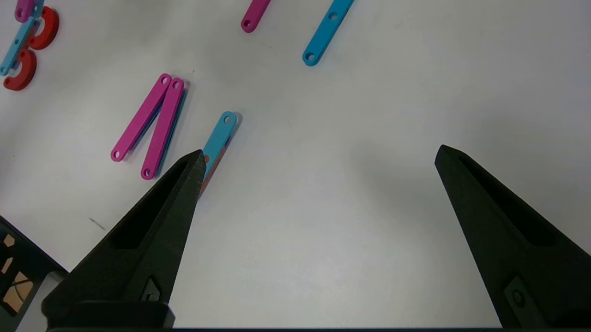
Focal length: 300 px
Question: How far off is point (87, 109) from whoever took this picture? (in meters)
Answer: About 0.423m from the camera.

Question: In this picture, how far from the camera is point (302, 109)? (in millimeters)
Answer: Depth: 323mm.

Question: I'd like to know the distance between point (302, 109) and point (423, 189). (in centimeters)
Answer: It's about 14.6cm.

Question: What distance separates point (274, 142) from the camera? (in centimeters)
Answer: Its depth is about 32.7cm.

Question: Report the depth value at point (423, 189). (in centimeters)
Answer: It's 27.4cm away.

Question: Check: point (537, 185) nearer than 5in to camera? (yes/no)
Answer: no

